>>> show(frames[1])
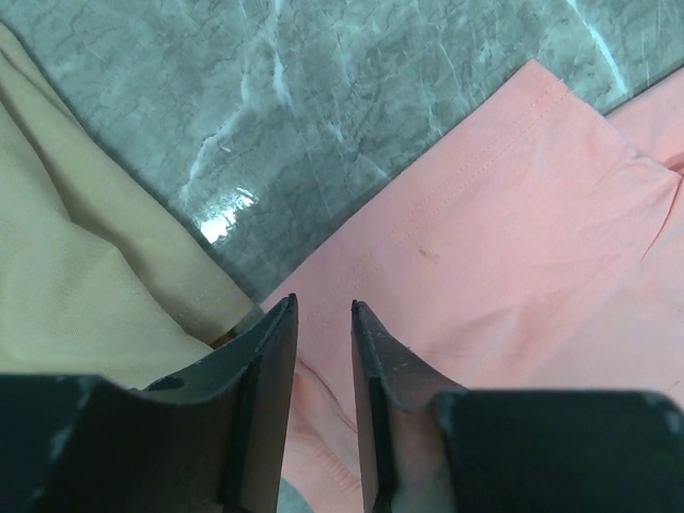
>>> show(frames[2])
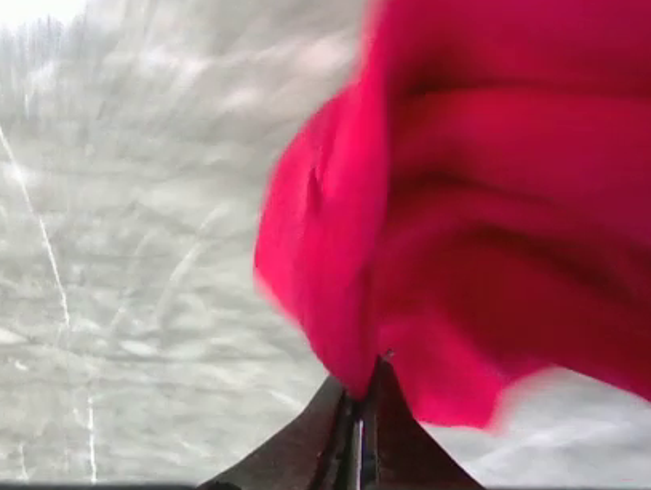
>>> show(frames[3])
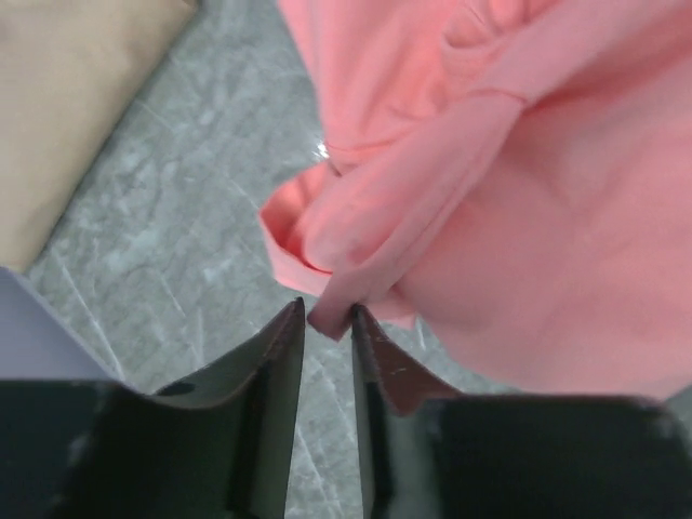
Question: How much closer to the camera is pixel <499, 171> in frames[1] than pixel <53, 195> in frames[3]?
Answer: 1.2 inches

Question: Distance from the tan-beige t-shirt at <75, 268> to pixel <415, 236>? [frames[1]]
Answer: roughly 5.8 inches

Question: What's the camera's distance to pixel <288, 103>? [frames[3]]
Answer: roughly 8.0 inches

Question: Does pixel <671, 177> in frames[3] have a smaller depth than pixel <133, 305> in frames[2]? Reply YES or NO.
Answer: YES

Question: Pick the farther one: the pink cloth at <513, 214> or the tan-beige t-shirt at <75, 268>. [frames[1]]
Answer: the pink cloth

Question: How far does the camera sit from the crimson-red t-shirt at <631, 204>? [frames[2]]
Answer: roughly 5.7 inches

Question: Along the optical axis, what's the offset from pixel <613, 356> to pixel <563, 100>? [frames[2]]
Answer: roughly -1.2 inches

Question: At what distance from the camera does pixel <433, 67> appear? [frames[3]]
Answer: roughly 6.7 inches

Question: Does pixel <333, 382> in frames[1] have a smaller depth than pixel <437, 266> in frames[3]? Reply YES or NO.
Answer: NO

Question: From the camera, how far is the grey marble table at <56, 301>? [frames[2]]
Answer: roughly 7.0 inches

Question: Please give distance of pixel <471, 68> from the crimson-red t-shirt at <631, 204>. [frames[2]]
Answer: roughly 2.0 inches

